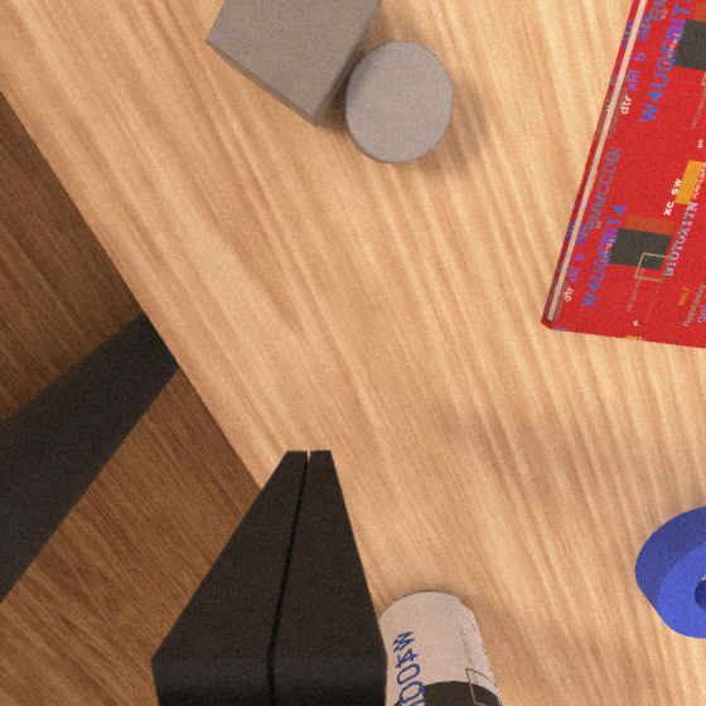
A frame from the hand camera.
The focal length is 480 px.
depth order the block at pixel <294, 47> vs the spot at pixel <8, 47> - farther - The spot at pixel <8, 47>.
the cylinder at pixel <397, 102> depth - 15 centimeters.
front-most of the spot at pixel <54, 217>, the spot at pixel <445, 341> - The spot at pixel <445, 341>.
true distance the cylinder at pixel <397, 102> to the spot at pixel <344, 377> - 11 centimeters.
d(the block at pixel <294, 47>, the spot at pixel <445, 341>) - 12 centimeters.
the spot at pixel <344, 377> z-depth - 21 centimeters.
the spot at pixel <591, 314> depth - 19 centimeters.
